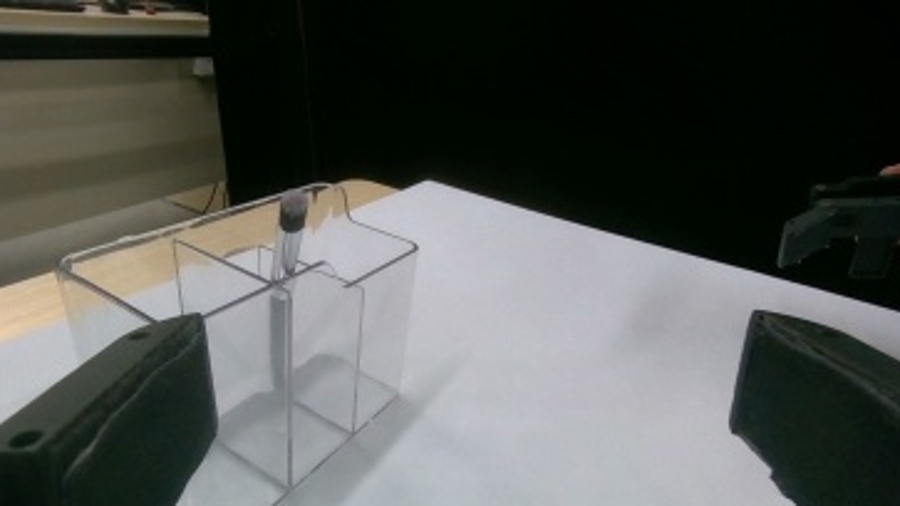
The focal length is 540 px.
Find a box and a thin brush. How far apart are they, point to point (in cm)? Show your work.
Box: at (246, 373), depth ~ 17.1 cm
Thin brush: at (288, 264), depth ~ 16.9 cm
Difference in the image plane ~ 3.7 cm
Depth difference = 17.1 - 16.9 = 0.2 cm
Distance = sqrt(difference in the image plane**2 + depth difference**2) = sqrt(3.7**2 + 0.2**2) = 3.7 cm
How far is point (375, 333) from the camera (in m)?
0.234
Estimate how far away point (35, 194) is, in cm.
132.5
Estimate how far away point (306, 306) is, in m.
0.184
